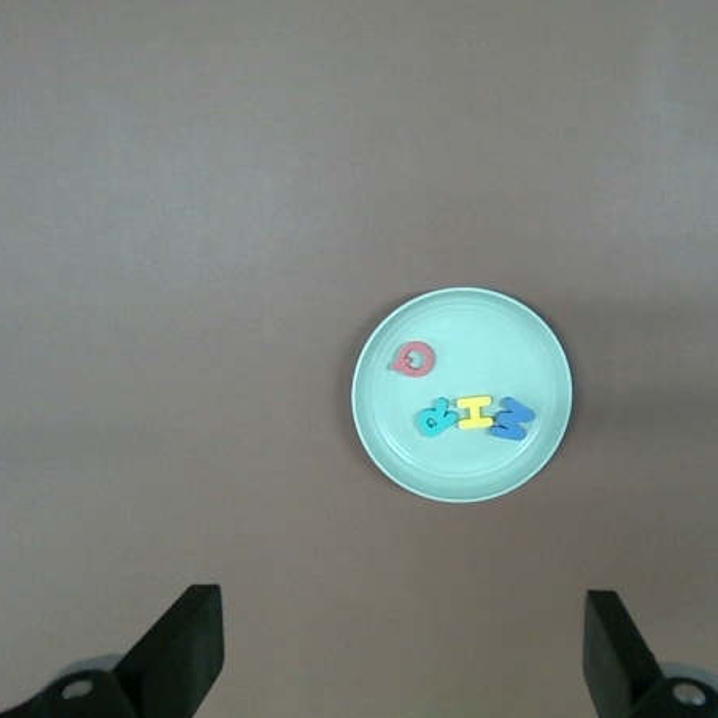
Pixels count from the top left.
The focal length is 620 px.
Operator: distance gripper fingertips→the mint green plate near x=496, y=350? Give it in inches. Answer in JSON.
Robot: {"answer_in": 16.6}
